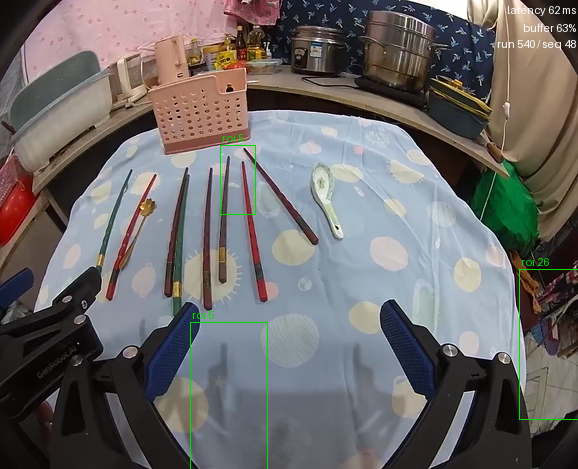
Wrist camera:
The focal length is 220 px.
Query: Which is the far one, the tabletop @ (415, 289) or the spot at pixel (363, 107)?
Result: The spot at pixel (363, 107).
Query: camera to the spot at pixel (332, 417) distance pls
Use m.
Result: Approx. 0.135 metres.
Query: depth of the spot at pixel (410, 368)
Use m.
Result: Approx. 0.073 metres.
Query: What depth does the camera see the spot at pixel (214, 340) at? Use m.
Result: Approx. 0.176 metres.
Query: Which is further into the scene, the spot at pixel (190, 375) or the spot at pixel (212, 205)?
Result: The spot at pixel (212, 205).
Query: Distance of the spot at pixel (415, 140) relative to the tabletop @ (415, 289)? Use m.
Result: Approx. 0.612 metres.
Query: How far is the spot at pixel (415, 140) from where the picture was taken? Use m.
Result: Approx. 0.594 metres.
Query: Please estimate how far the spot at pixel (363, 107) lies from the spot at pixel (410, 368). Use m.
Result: Approx. 0.678 metres.
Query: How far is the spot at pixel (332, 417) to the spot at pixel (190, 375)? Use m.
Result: Approx. 0.122 metres.
